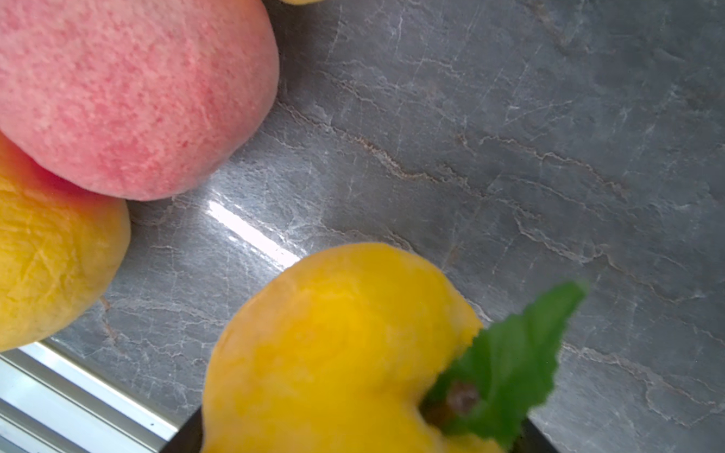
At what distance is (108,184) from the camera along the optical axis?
10.1 cm

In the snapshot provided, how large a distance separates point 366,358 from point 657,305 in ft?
0.524

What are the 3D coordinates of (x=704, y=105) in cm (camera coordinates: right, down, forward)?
(13.6, -4.5, 14.8)

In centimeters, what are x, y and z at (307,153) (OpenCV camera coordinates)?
(-2.4, -2.9, 15.4)

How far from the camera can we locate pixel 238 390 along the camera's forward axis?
0.245ft

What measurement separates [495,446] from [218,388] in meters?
0.060

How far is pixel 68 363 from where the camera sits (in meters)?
0.177

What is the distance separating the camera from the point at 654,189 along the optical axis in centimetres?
15.6

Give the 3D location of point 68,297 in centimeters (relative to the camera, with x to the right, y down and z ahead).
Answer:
(-9.8, 2.2, 12.0)

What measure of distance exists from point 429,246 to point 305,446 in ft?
0.353

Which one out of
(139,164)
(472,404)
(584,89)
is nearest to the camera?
(472,404)

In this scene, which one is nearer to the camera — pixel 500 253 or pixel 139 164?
pixel 139 164

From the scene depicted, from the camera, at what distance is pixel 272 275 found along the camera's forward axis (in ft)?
0.546

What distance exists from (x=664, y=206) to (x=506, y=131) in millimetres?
73

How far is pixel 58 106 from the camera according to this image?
0.084 meters

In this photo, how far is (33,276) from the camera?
109 millimetres

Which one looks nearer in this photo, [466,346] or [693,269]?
[466,346]

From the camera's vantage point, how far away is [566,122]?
0.493 ft

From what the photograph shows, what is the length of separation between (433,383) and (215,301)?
12.4cm

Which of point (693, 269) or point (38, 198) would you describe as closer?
point (38, 198)

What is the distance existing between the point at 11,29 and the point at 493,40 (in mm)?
149

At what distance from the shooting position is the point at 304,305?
0.078 meters

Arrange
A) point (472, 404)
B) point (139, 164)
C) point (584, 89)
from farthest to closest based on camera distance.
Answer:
point (584, 89)
point (139, 164)
point (472, 404)
